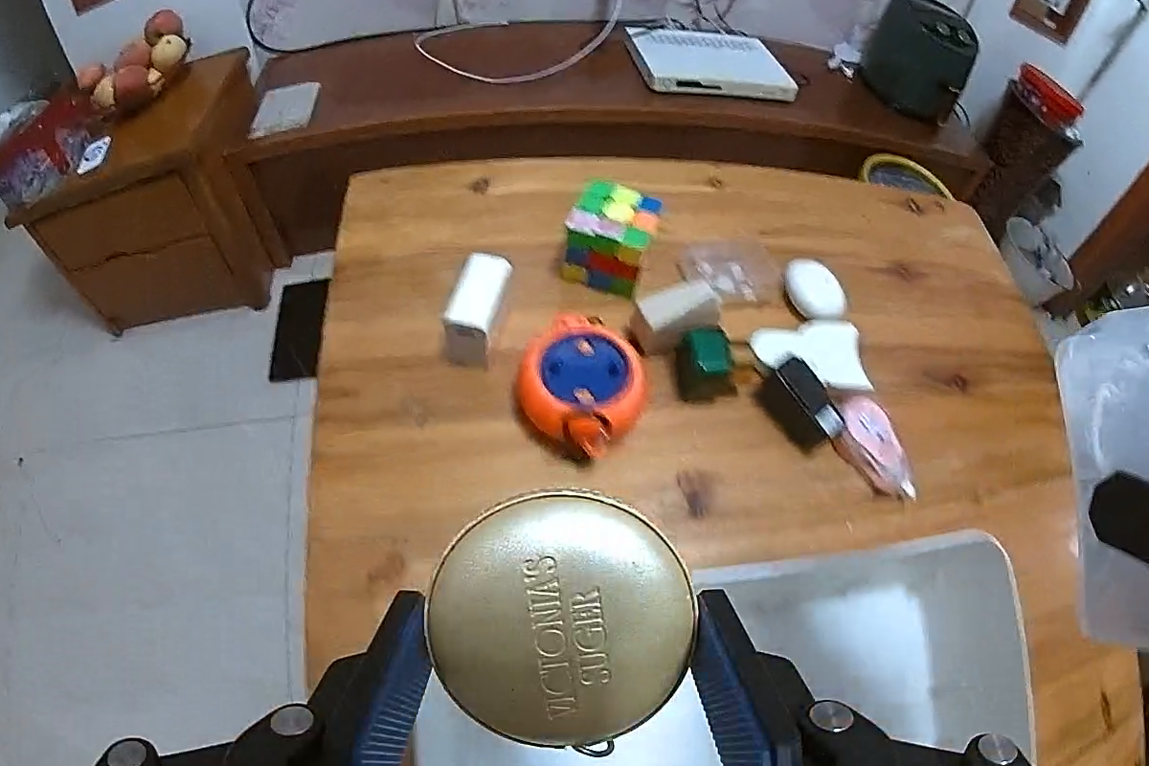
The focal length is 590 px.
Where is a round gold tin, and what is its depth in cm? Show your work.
Position in the image: (559, 616)
Endpoints: (425, 614), (696, 624)
Size in pixels = sqrt((696 - 425)^2 + (624 - 614)^2) = 271 px
True size ≈ 5.0 cm
Depth = focal length * true size / size in pixels = 590 * 5.0 / 271 = 10.9 cm
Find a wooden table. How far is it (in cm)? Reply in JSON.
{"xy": [986, 349], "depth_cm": 41.7}
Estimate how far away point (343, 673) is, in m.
0.085
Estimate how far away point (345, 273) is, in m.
0.402
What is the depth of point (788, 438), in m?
0.369
